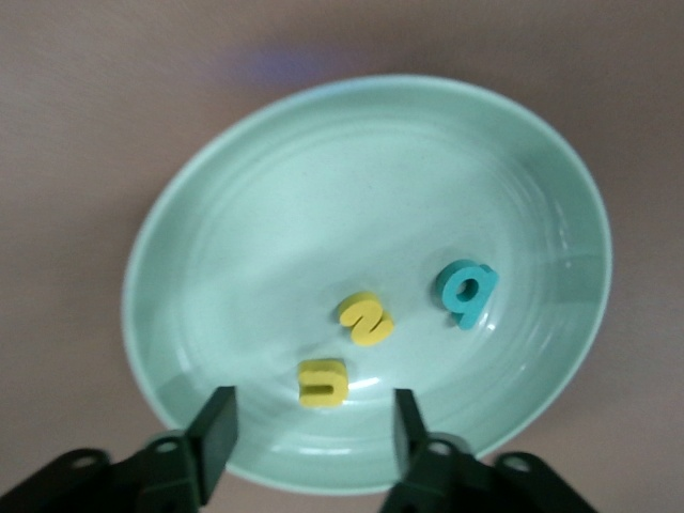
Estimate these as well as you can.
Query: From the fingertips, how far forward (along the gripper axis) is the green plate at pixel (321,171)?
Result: 5 millimeters.
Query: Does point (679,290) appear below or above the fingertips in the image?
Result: Above.
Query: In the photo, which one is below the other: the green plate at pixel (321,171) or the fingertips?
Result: The fingertips.
